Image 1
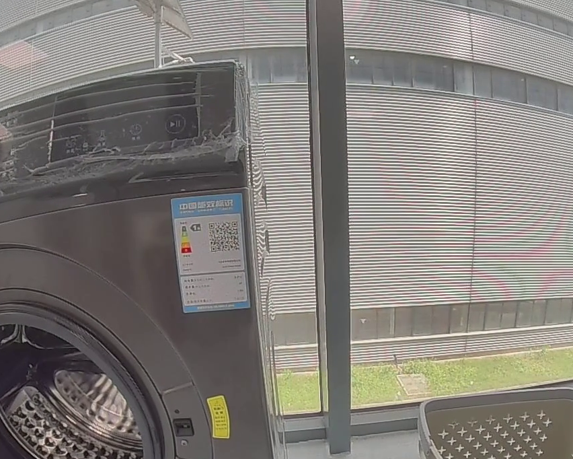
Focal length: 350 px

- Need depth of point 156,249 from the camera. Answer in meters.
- 0.332 metres
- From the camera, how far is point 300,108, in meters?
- 0.971 metres
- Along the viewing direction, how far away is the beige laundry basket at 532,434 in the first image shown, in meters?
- 0.525 metres
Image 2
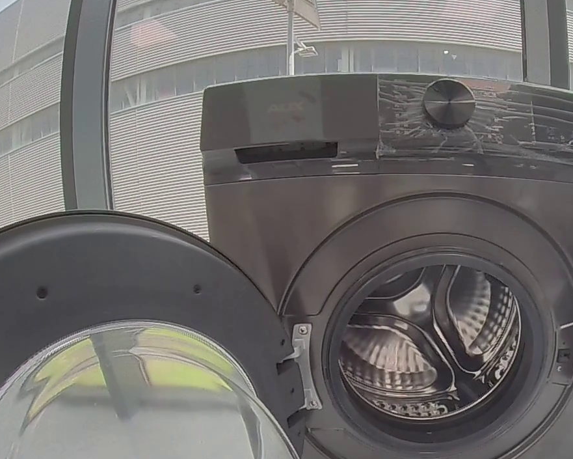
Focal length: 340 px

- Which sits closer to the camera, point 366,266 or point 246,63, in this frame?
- Point 366,266
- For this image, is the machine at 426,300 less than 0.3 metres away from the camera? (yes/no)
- No
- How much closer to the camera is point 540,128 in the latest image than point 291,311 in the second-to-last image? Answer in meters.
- 0.654 metres
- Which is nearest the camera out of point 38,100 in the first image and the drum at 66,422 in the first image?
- Point 38,100 in the first image
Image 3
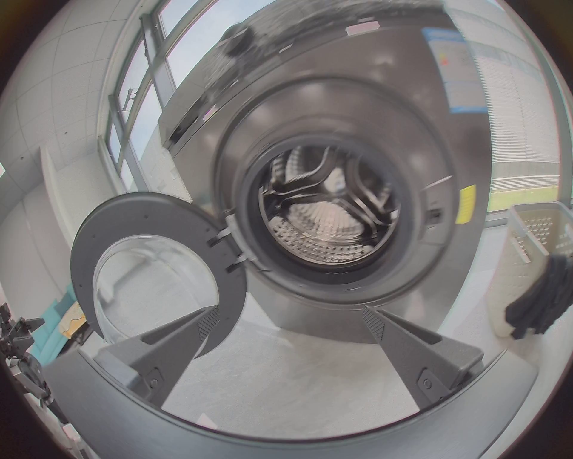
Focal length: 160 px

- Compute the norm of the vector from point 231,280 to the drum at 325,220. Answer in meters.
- 0.376 metres
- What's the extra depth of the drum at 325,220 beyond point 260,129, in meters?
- 0.348 metres
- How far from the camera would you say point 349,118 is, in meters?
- 0.158 metres
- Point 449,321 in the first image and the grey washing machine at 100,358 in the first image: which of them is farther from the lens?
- Point 449,321 in the first image
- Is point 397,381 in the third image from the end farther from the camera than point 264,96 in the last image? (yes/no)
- Yes
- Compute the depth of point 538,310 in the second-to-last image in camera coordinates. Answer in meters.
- 0.359 metres
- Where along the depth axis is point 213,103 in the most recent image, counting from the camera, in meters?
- 0.197 metres
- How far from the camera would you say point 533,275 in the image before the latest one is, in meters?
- 0.359 metres
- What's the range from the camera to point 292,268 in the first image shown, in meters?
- 0.982 metres
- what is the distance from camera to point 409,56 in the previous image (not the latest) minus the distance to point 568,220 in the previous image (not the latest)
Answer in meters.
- 0.646 metres
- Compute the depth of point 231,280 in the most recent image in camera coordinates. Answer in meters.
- 0.349 metres
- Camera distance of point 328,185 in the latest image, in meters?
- 0.503 metres
